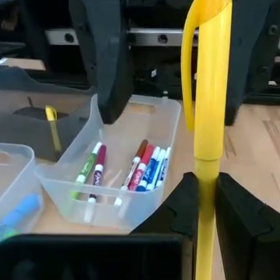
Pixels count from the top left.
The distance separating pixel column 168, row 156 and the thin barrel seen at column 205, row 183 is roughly 11.5 inches.
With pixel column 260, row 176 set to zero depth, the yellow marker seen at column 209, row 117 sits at -11.0 inches.
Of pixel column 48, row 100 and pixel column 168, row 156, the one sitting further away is pixel column 48, row 100.
